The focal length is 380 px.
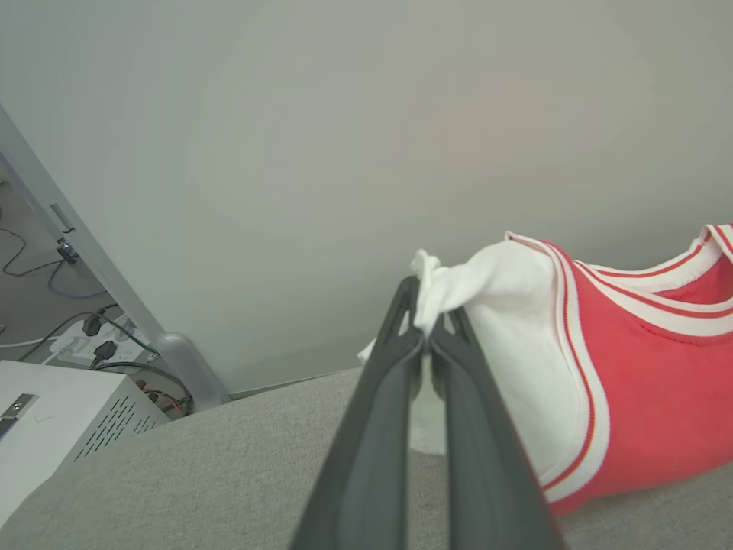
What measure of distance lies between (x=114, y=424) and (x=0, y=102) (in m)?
0.427

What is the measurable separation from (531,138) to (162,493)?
414 mm

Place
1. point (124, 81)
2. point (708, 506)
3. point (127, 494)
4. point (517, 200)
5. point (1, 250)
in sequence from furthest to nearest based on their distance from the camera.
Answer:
point (1, 250)
point (517, 200)
point (124, 81)
point (127, 494)
point (708, 506)

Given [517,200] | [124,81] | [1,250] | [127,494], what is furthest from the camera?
[1,250]

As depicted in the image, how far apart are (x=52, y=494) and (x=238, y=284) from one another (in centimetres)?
23.8

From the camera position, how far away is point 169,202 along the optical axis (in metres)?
0.389

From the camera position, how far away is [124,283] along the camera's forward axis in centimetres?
45.2

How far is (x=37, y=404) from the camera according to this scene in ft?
1.838

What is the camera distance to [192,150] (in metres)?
0.358

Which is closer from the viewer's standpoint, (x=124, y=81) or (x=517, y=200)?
(x=124, y=81)

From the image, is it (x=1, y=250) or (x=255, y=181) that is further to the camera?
(x=1, y=250)

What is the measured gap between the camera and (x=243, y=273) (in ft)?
1.463

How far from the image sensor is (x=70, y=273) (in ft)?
3.669

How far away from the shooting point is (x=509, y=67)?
1.002 ft

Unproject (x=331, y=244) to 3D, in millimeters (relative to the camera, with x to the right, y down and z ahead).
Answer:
(-38, -35, 420)

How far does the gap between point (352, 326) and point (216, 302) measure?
0.169 metres

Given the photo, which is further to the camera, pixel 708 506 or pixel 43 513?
pixel 43 513

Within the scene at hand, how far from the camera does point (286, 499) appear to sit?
0.756ft

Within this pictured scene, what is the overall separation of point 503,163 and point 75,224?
1.424 feet

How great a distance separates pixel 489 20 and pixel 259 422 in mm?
356

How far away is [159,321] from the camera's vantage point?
1.621 feet

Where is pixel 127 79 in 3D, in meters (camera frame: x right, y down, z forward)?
(-0.203, -0.166, 0.328)

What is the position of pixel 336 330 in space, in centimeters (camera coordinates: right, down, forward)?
(-3.9, 7.3, 50.8)
